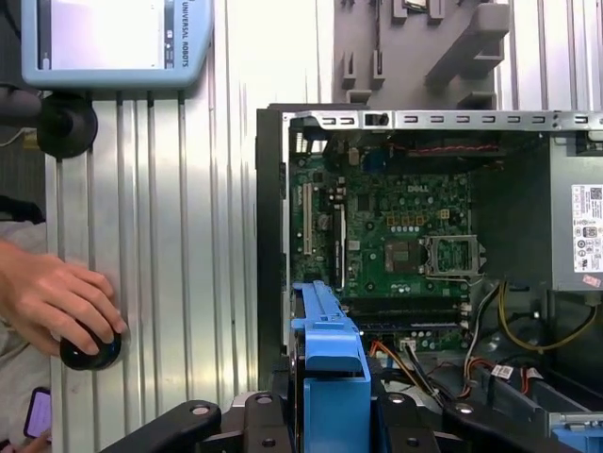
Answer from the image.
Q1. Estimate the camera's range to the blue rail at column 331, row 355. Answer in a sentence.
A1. Along the camera's viewing axis, the blue rail at column 331, row 355 is 121mm out.

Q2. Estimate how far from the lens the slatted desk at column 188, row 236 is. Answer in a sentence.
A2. From where the picture was taken, the slatted desk at column 188, row 236 is about 479mm away.

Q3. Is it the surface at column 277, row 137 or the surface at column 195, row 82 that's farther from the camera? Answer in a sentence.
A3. Between the surface at column 277, row 137 and the surface at column 195, row 82, the more distant from the lens is the surface at column 195, row 82.

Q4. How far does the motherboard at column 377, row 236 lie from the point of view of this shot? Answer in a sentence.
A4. From the lens, the motherboard at column 377, row 236 is about 463mm away.

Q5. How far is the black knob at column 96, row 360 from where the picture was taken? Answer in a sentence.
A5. The estimated depth of the black knob at column 96, row 360 from the camera is 426mm.

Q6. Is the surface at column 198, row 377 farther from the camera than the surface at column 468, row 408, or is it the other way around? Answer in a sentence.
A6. Comparing the surface at column 468, row 408 and the surface at column 198, row 377, the more distant object is the surface at column 198, row 377.

